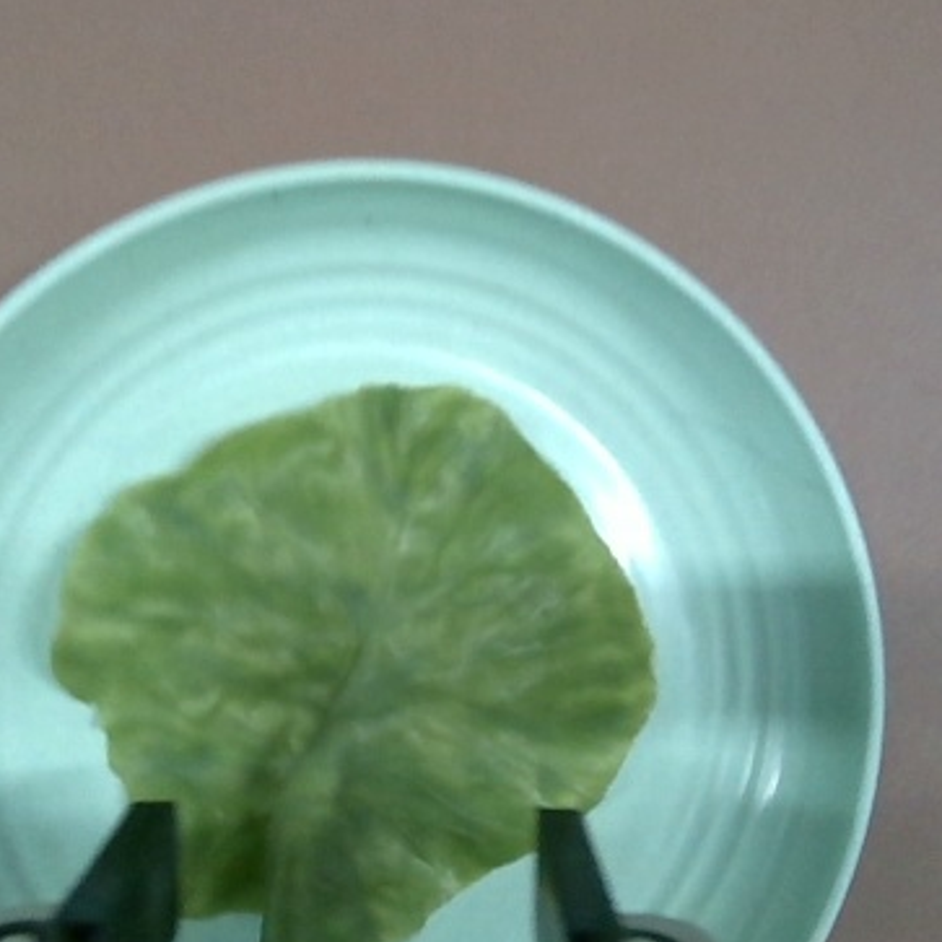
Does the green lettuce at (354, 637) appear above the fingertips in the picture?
Yes.

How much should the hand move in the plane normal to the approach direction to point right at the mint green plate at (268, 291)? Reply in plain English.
It's 1.9 cm to the left and 10.0 cm up in the gripper's frame.

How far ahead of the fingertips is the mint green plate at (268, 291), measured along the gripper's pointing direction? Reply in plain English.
That'd be 3.9 cm.

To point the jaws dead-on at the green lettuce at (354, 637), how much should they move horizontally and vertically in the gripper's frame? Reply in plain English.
The in-plane displacement from the gripper axis to the green lettuce at (354, 637) amounts to 0.2 cm to the left and 3.6 cm up.

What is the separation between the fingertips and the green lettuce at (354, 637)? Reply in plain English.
roughly 4.4 cm

